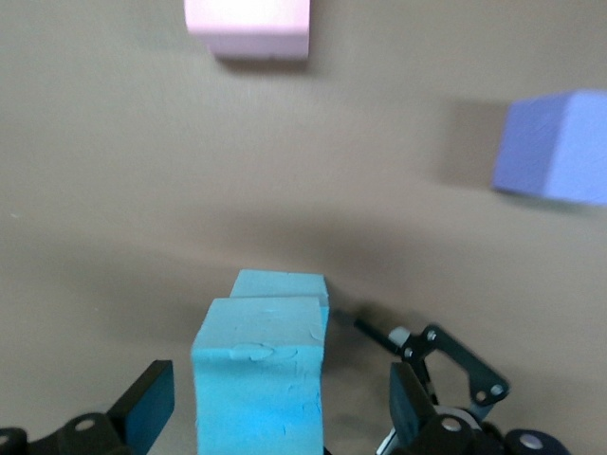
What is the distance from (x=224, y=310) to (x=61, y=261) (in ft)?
0.508

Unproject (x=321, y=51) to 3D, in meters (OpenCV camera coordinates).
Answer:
(0.010, -0.118, 0.239)

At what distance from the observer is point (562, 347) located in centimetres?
29.4

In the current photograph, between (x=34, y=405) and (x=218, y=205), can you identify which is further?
(x=34, y=405)

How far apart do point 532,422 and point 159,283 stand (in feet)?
1.076

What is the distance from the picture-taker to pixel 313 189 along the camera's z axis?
0.260 m

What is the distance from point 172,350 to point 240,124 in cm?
18.0

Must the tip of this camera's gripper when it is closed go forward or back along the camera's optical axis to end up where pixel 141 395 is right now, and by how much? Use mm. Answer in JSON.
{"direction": "back", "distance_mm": 43}

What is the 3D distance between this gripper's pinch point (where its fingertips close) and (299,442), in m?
0.038

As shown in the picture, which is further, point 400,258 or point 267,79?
point 400,258

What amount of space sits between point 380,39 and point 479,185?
0.122 metres

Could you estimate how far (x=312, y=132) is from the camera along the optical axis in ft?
0.824

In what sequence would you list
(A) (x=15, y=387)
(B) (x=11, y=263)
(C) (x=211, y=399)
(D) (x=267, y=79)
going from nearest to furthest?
(C) (x=211, y=399)
(D) (x=267, y=79)
(B) (x=11, y=263)
(A) (x=15, y=387)

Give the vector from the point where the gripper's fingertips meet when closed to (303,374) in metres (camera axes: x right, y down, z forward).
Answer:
(0.009, 0.002, -0.001)

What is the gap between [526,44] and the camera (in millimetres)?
241

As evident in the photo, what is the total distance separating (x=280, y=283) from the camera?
0.252 metres

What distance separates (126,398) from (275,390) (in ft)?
0.217

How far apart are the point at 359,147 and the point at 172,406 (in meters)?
0.191

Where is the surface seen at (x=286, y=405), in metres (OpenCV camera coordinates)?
(-0.009, 0.079, 0.166)

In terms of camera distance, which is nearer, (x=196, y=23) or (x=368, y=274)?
(x=196, y=23)

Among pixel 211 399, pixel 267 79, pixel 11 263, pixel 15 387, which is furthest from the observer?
pixel 15 387

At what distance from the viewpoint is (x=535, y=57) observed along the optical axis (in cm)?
24.3

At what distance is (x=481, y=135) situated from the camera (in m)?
0.254

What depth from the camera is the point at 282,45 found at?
207 millimetres

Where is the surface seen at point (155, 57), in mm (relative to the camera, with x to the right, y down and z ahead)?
(-99, -114, 238)

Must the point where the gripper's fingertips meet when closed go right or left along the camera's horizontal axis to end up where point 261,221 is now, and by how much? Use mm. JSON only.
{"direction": "left", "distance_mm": 22}

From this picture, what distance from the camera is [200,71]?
0.240 meters
